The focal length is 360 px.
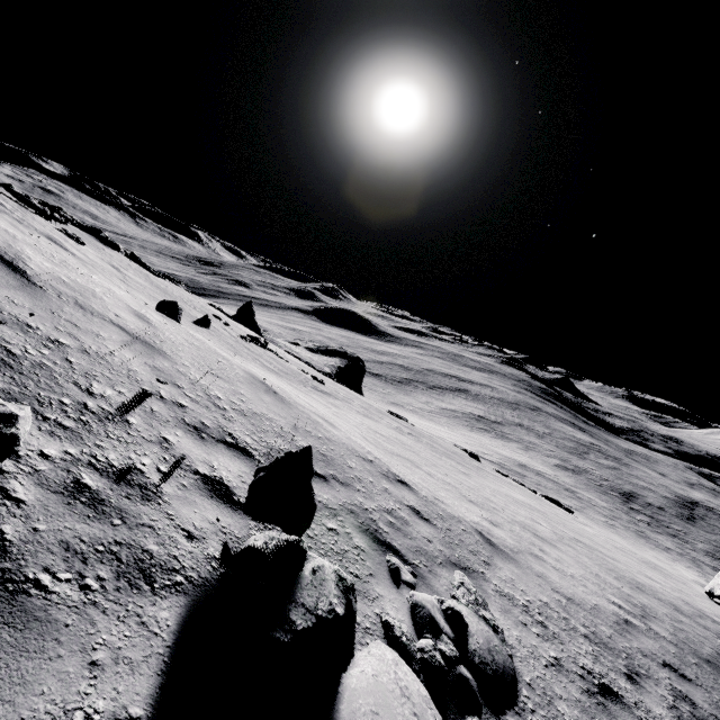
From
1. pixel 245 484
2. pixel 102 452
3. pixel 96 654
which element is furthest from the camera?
pixel 245 484

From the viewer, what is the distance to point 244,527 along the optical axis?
3367 millimetres

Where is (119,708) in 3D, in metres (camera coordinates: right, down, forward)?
(-1.11, 1.61, 1.67)

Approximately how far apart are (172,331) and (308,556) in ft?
17.2

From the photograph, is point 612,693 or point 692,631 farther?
point 692,631

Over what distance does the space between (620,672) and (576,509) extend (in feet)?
89.1

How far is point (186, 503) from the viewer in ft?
10.2

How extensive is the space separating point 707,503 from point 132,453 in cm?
8056

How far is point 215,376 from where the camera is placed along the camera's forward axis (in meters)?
6.30

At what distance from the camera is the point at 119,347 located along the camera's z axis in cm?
470

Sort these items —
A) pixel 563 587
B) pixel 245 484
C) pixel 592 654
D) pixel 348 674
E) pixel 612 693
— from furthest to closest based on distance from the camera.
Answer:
pixel 563 587 → pixel 592 654 → pixel 612 693 → pixel 245 484 → pixel 348 674

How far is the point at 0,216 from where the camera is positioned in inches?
365

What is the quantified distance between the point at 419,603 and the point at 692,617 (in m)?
12.7

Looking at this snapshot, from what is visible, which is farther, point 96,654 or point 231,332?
point 231,332

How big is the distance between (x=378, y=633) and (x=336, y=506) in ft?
5.78

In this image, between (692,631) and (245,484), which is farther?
(692,631)

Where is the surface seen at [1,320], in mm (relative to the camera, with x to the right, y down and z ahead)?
(-3449, -384, 3465)

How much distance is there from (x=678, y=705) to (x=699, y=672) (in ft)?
8.38

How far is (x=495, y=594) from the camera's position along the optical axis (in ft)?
18.5

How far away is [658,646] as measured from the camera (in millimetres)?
7648

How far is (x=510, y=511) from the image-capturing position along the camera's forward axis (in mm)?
12461

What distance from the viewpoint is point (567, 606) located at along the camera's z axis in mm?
7113

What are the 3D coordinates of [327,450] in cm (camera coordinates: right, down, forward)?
(-59, 166, 659)
